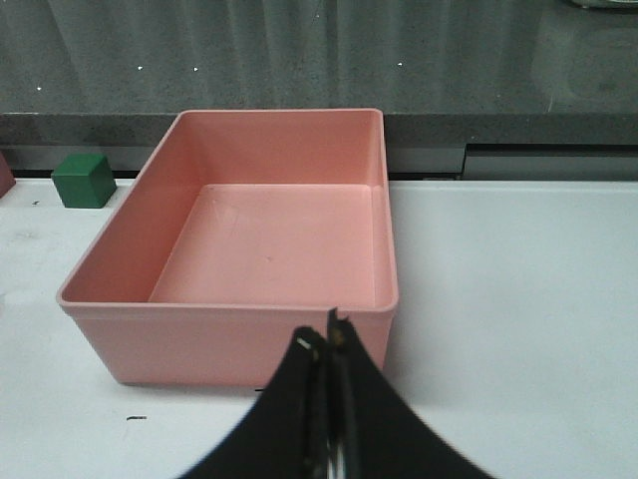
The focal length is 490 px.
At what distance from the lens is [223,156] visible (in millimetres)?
607

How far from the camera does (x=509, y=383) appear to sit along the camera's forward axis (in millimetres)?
393

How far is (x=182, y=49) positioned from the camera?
0.781m

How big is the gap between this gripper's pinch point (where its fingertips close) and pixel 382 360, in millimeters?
266

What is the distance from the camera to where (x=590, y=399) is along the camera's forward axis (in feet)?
1.244

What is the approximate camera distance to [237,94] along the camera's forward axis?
637mm

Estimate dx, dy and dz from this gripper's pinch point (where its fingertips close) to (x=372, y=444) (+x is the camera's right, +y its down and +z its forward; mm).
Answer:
(5, -2, -48)

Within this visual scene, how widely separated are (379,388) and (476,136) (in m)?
0.546

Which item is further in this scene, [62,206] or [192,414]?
[62,206]

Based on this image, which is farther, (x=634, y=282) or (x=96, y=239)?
(x=634, y=282)

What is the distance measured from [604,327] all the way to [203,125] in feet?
1.520

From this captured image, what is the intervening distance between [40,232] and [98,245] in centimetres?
23.6

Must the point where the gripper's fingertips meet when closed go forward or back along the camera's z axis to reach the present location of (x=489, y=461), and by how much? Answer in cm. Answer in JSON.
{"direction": "forward", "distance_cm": 22.8}

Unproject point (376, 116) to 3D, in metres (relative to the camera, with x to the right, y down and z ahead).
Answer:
(0.069, -0.127, 0.559)

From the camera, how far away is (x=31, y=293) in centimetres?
49.8

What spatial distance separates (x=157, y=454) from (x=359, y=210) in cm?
33.3

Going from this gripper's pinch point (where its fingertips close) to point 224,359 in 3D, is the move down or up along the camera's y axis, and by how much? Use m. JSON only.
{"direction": "down", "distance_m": 0.068}

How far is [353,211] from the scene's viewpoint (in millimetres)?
579

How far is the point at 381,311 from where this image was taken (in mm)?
324

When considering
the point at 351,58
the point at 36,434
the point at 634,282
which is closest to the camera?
the point at 36,434

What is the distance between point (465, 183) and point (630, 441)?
1.123 feet

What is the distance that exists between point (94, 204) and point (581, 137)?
0.584 m

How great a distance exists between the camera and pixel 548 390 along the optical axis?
0.387 metres

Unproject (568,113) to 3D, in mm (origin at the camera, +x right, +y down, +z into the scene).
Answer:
(284, -129, 557)

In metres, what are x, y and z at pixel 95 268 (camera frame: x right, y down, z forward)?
(-0.174, 0.032, 0.389)

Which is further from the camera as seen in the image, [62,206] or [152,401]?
[62,206]

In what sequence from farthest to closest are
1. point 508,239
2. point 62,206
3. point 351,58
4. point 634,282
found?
point 351,58 → point 62,206 → point 508,239 → point 634,282
